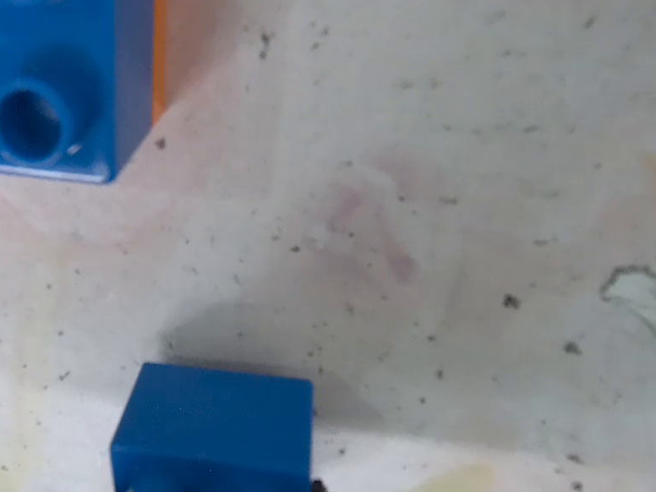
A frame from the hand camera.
**Question:** Where along the depth axis is the small blue brick near (212, 415), counting from the camera?
[1] 1 cm
[2] 2 cm
[3] 9 cm
[4] 4 cm
**Answer:** [3] 9 cm

**Question:** Where along the depth axis is the point at (468, 60), counting from the camera?
[1] 6 cm
[2] 5 cm
[3] 3 cm
[4] 9 cm
**Answer:** [4] 9 cm

**Question:** Where along the depth axis is the point at (653, 311), counting from the camera?
[1] 21 cm
[2] 11 cm
**Answer:** [2] 11 cm

**Question:** Where along the depth axis is the point at (521, 296), counting from the camera?
[1] 5 cm
[2] 1 cm
[3] 11 cm
[4] 2 cm
**Answer:** [3] 11 cm

